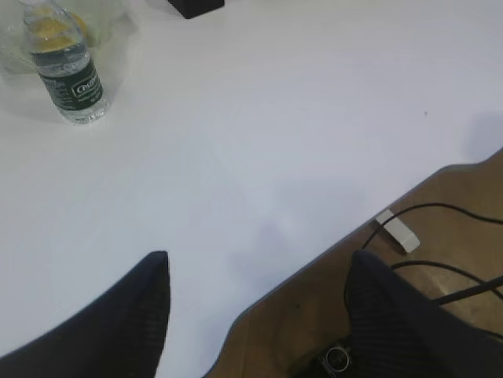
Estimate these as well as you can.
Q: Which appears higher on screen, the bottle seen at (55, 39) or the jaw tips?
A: The bottle seen at (55, 39).
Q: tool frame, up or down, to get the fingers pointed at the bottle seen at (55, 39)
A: Up.
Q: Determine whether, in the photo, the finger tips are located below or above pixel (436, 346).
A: Above.
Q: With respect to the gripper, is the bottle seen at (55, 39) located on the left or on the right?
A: Left.
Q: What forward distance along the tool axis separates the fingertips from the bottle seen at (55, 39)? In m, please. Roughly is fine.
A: Around 0.32 metres.
